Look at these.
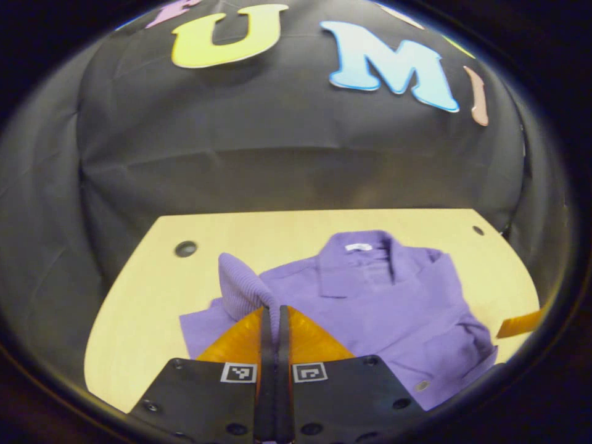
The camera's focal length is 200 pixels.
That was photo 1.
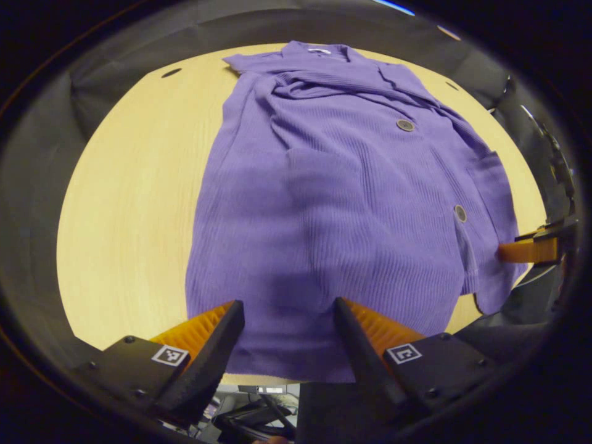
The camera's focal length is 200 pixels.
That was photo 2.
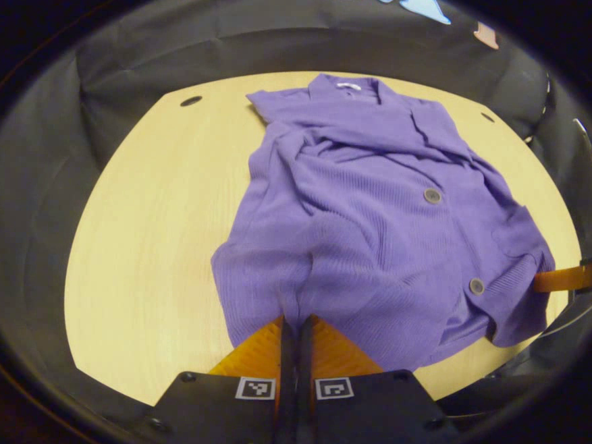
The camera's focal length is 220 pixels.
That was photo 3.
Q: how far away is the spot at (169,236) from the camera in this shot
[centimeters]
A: 22.5cm.
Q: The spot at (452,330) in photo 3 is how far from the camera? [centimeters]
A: 14.8cm.
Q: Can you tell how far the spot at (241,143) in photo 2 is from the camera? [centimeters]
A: 19.7cm.
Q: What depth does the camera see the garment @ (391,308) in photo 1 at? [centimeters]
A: 25.7cm.
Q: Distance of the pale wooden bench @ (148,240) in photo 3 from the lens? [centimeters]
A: 22.2cm.
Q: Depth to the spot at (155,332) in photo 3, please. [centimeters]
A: 16.3cm.
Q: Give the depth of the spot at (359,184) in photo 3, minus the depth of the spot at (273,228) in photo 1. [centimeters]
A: -22.7cm.
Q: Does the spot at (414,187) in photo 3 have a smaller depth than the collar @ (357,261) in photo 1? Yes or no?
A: Yes.
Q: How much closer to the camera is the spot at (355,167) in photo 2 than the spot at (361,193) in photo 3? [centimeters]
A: 5.1cm.
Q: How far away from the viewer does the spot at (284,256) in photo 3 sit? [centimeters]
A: 19.0cm.
